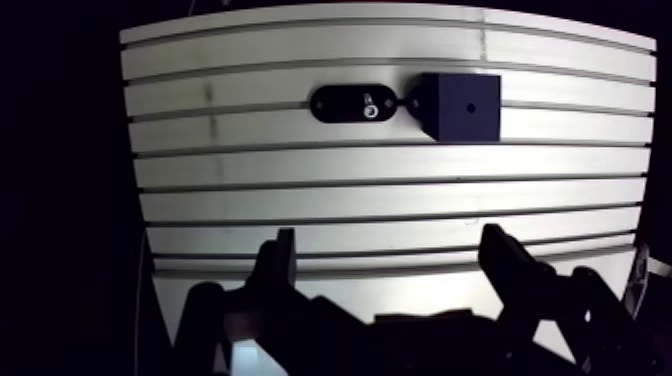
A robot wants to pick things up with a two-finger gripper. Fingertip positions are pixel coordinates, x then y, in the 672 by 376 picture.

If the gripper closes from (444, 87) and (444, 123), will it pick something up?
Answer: No

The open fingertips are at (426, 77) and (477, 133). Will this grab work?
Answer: No

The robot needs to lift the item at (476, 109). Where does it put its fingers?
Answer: [[452, 66], [452, 144]]

